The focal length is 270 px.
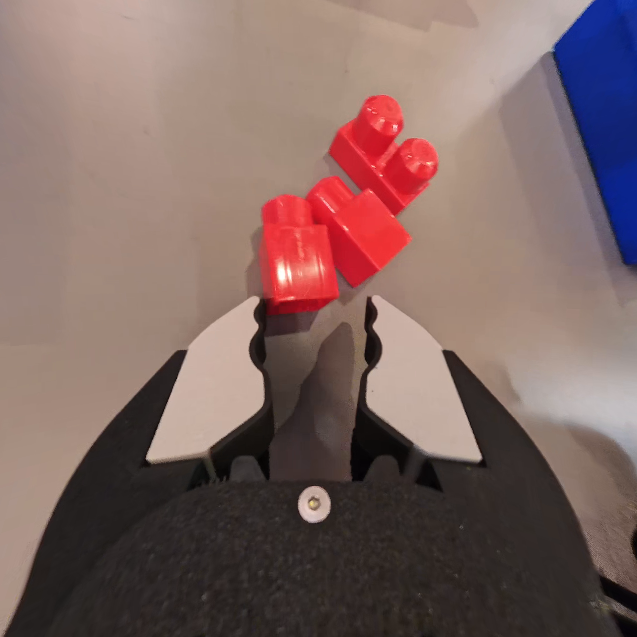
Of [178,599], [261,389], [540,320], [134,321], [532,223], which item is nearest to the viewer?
[178,599]

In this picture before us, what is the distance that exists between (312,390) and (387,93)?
0.232 metres

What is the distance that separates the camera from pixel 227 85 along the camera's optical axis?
0.546 ft

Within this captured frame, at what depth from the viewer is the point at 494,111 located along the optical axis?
24.9 cm

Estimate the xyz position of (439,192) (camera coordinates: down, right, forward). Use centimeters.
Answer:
(-9.7, 9.3, 20.7)

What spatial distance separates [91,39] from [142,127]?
0.056 m

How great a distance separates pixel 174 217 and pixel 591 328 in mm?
333

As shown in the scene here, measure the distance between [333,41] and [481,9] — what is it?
20.5cm

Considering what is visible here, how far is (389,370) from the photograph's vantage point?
0.273ft

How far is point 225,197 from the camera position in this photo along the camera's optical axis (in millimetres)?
152

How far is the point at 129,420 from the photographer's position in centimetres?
6.8

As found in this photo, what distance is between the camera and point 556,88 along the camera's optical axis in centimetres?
29.4

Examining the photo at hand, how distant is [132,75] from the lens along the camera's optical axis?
0.488 ft

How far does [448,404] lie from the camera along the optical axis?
72 millimetres

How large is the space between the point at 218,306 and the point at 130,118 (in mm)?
113

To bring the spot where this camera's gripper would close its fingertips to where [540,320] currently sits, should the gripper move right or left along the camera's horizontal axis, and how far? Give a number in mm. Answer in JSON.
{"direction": "right", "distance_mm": 180}

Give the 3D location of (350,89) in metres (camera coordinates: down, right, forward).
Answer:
(-0.170, 0.024, 0.198)

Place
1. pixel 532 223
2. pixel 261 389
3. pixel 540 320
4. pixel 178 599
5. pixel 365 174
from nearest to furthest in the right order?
pixel 178 599
pixel 261 389
pixel 365 174
pixel 540 320
pixel 532 223

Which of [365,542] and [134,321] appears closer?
[365,542]

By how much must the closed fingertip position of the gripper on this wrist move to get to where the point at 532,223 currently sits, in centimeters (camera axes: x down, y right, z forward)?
(-7.4, 18.9, 9.2)

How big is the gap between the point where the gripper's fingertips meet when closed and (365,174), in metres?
0.093

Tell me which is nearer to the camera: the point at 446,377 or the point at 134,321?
the point at 446,377

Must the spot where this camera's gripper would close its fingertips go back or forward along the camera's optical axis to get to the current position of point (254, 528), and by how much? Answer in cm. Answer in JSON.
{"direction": "back", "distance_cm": 9.7}

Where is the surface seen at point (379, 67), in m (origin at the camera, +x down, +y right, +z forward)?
(-0.199, 0.048, 0.212)

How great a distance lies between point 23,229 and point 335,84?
0.208 meters

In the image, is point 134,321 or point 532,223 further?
point 532,223

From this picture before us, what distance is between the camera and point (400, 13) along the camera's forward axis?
0.234m
